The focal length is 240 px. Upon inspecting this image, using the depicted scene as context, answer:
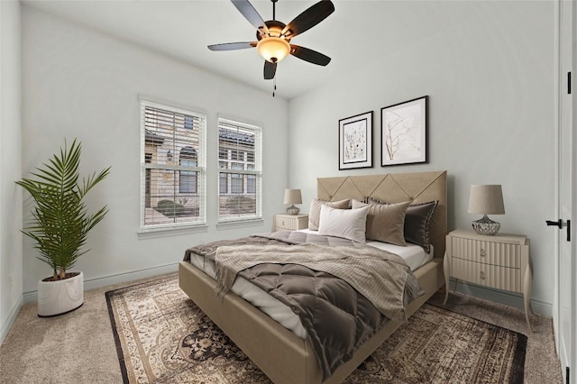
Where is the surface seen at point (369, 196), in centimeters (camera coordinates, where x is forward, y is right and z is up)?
(331, 110, -6)

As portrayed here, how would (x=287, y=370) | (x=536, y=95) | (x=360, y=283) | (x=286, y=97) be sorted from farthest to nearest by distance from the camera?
(x=286, y=97)
(x=536, y=95)
(x=360, y=283)
(x=287, y=370)

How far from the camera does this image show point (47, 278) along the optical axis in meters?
2.38

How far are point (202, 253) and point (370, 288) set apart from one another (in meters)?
1.49

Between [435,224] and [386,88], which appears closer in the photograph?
[435,224]

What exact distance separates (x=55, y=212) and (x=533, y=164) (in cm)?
445

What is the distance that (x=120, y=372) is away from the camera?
153cm

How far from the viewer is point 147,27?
276cm

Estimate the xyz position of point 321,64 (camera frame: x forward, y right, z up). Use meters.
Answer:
(2.44, 0.33, 1.29)

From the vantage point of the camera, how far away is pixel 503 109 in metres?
2.41

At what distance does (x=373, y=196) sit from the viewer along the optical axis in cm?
326

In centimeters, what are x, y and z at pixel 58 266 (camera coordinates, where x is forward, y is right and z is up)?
(244, -232, -75)

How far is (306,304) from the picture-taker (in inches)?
49.4

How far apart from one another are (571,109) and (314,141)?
332cm

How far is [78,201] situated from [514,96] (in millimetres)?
4376

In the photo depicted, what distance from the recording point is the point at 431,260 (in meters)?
2.56

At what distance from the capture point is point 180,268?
2465 millimetres

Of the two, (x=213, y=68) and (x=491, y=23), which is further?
(x=213, y=68)

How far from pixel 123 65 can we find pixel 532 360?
477 cm

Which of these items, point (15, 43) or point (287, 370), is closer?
point (287, 370)

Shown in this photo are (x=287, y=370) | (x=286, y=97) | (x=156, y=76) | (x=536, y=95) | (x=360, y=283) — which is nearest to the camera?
(x=287, y=370)

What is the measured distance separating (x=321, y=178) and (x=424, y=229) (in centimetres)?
183

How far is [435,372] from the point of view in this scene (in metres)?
1.51
